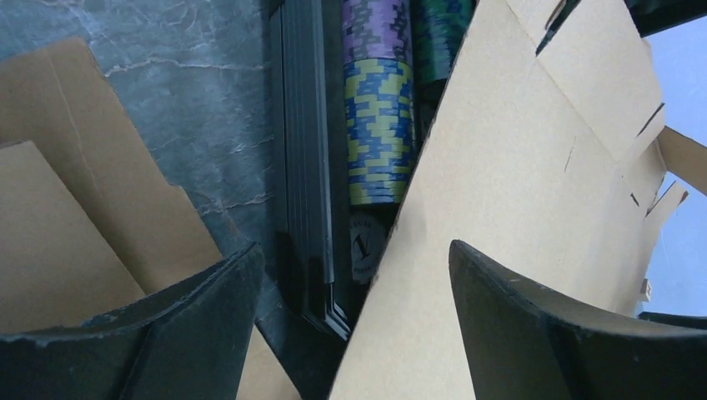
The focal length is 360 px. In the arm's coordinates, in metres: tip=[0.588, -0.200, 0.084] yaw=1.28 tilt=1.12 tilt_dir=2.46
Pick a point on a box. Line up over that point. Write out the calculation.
Box: at (551, 150)
Spot straight below the gripper: (342, 245)
Error right in the picture ~ 0.140 m
Error up in the picture ~ 0.058 m
Picture right, in the arm's axes = (cos(yaw), sin(yaw)) = (cos(1.28), sin(1.28)) = (0.287, 0.958)
Picture up, in the arm's axes = (-sin(yaw), cos(yaw)) = (-0.958, 0.287)
Move = error right * picture right + error up * picture up = 0.140 * (0.287, 0.958) + 0.058 * (-0.958, 0.287) = (-0.015, 0.151) m
Goal = tip + move = (0.588, -0.200) + (-0.015, 0.151) = (0.573, -0.049) m
Distance to move = sqrt((-0.015)**2 + 0.151**2) = 0.152 m
Lined up already (within 0.02 m)? 0.152 >= 0.02, so no
